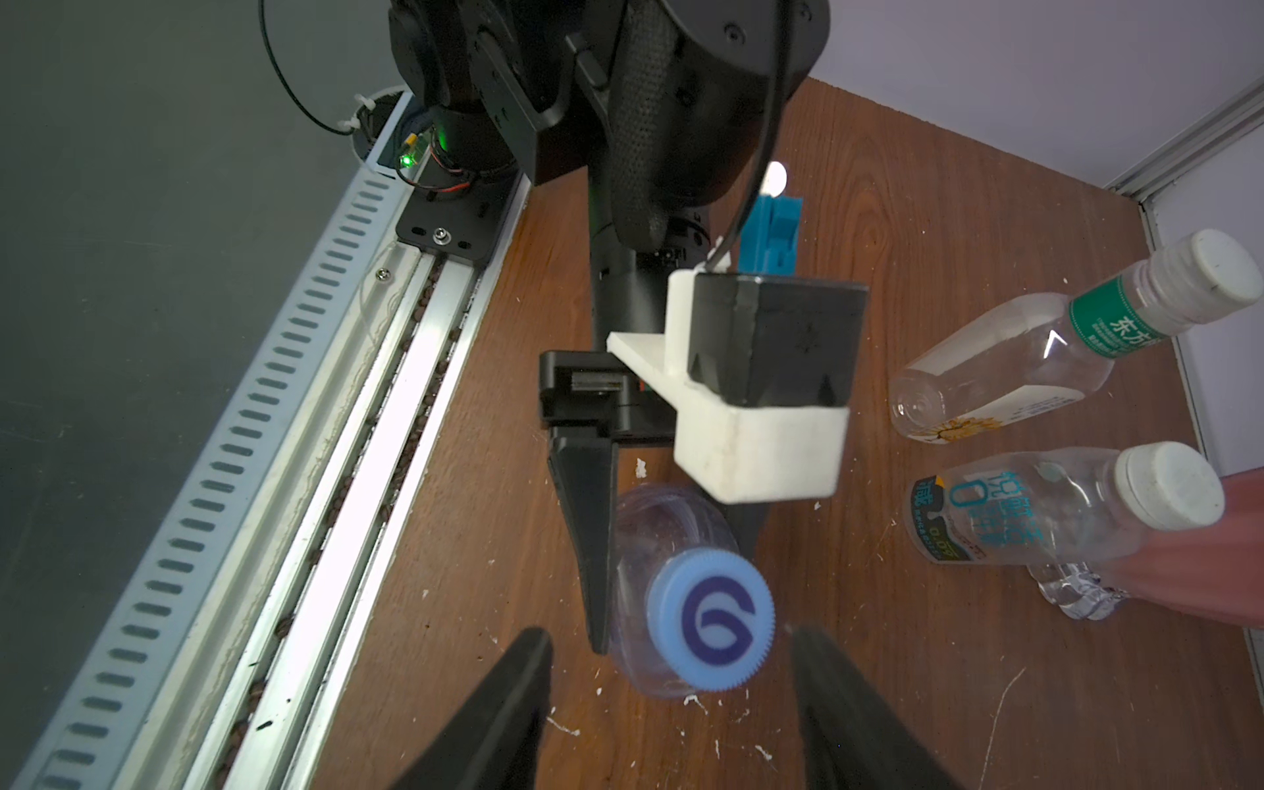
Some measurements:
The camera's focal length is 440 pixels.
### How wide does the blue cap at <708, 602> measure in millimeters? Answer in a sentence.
The real-world width of the blue cap at <708, 602> is close to 35 millimeters.

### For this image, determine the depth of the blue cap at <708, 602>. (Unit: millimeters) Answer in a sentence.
The camera sees the blue cap at <708, 602> at a depth of 116 millimeters.

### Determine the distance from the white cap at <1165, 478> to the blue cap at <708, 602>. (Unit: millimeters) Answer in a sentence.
The distance of the white cap at <1165, 478> from the blue cap at <708, 602> is about 273 millimeters.

